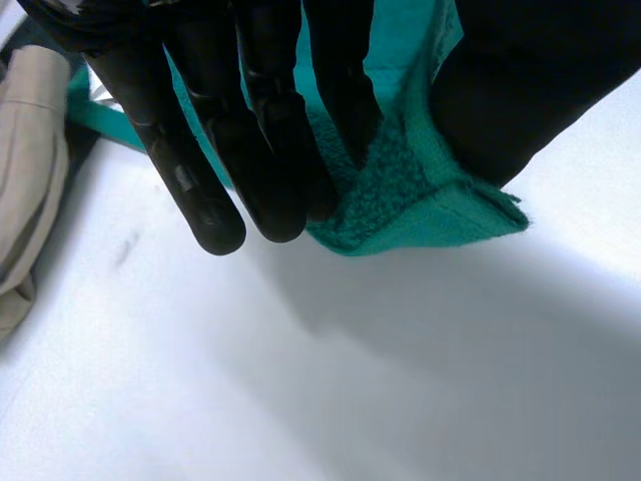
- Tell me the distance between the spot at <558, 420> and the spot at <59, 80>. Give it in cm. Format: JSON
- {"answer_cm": 35.6}
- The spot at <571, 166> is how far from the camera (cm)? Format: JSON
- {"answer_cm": 16.3}
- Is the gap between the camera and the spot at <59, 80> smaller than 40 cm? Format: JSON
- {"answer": true}
